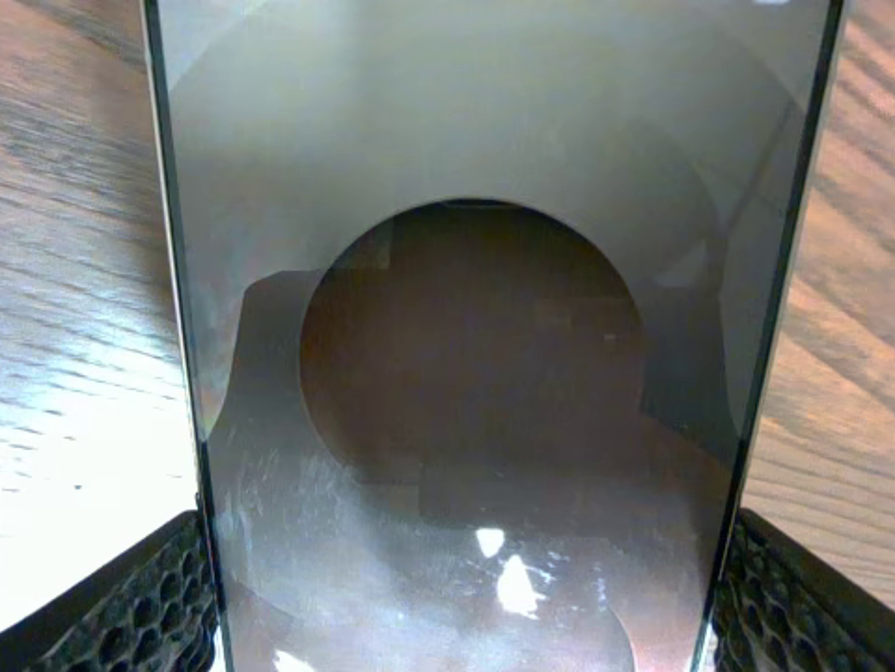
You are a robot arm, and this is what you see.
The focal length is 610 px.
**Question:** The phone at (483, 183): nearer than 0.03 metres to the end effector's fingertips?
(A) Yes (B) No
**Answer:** B

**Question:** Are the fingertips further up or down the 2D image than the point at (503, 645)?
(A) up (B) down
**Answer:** A

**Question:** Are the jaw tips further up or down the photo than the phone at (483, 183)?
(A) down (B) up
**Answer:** A

